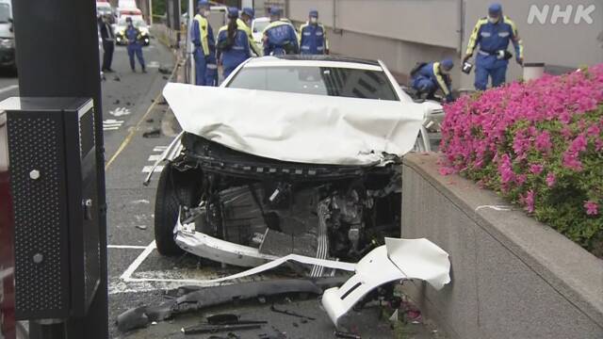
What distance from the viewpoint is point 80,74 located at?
96.8 inches

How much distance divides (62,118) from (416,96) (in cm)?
1027

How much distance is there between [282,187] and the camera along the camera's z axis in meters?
4.81

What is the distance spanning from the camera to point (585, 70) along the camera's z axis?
3.94m

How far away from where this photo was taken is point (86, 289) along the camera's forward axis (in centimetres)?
225

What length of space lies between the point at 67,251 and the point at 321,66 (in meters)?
4.72

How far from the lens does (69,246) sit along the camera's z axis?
7.16ft

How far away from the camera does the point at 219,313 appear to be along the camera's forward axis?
427cm

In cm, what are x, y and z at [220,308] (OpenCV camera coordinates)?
(-51, 88, 432)

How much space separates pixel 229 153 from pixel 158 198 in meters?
0.79

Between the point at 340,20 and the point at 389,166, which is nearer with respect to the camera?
the point at 389,166

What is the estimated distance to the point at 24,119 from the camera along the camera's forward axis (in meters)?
2.09

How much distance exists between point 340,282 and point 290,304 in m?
0.38

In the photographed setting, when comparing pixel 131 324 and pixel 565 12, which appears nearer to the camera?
pixel 131 324

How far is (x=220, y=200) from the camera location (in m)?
5.03

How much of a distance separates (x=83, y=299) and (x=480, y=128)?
249cm

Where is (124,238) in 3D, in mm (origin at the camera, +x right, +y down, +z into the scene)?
(-1531, 600, 5941)

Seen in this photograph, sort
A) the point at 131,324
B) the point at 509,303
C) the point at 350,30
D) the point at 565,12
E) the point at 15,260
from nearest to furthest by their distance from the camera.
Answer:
the point at 15,260 → the point at 509,303 → the point at 131,324 → the point at 565,12 → the point at 350,30

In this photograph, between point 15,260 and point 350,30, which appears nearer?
point 15,260

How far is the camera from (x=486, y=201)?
3.44 metres

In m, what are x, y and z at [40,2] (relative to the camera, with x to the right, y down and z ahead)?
(-0.89, -0.57, 2.34)

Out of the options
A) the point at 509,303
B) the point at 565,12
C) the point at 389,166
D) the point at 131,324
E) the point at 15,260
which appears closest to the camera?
the point at 15,260

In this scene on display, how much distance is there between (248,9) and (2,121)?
14.2m
